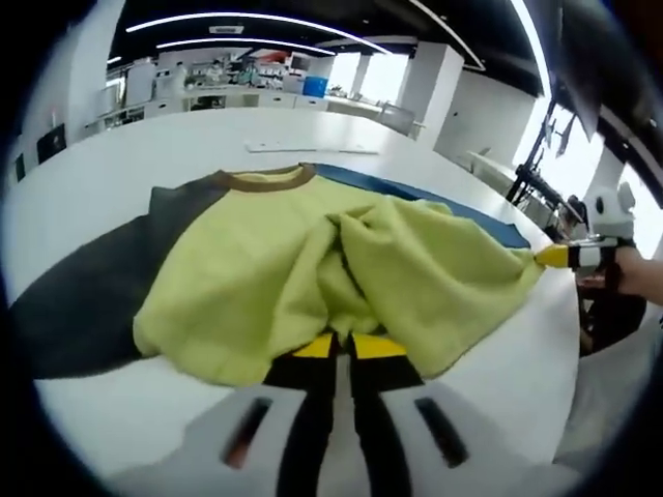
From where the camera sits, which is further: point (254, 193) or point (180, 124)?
point (180, 124)

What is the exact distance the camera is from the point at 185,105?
154.4cm

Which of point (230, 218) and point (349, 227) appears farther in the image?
point (230, 218)

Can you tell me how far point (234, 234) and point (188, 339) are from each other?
0.314 feet

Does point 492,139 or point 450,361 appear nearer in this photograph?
point 450,361

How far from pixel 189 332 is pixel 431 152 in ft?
2.838

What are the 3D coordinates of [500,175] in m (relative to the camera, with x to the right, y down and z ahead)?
(1.525, -0.631, 1.584)

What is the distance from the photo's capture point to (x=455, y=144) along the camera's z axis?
4180 mm

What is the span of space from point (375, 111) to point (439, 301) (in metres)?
3.139

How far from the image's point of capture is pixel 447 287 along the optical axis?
4.99 inches

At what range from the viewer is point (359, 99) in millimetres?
4397

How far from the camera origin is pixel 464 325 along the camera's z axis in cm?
12.9

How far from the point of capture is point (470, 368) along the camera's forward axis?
0.122 m

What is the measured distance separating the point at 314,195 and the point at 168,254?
6.57 inches

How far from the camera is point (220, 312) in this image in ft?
0.360

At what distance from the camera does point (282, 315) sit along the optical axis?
0.356 feet

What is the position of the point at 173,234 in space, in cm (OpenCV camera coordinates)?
(-13.8, -0.6, 14.3)
